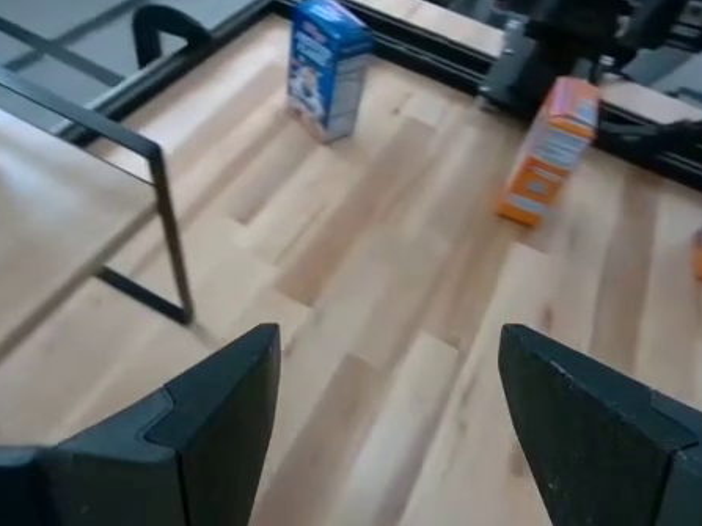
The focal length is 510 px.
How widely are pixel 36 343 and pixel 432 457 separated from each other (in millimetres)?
303

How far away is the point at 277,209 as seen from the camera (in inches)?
19.06

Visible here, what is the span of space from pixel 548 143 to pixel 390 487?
0.31 meters

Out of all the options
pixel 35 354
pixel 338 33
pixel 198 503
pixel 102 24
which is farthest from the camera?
pixel 102 24

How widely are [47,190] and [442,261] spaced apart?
324 millimetres

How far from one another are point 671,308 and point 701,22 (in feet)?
0.83

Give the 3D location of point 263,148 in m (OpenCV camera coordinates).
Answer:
(-0.092, -0.120, 0.532)

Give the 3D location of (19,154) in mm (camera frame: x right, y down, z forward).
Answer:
(-187, -61, 285)

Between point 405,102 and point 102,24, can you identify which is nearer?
point 405,102

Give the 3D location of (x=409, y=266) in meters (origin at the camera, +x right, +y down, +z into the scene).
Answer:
(0.053, 0.003, 0.467)

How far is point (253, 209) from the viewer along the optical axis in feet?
1.57

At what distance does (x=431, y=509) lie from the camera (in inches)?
13.59

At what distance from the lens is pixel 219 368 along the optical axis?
82 millimetres

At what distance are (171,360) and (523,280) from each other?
0.32m

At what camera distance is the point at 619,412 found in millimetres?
68

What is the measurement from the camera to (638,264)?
510 mm

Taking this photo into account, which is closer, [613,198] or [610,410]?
[610,410]

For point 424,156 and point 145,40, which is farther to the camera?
point 145,40

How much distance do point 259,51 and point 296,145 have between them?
18.0 cm

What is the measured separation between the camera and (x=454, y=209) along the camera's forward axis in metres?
0.52

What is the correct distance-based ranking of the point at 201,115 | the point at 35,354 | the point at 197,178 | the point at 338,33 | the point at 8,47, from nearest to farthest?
1. the point at 35,354
2. the point at 338,33
3. the point at 197,178
4. the point at 201,115
5. the point at 8,47

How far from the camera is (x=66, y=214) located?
0.27 metres

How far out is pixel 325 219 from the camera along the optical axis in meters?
0.49
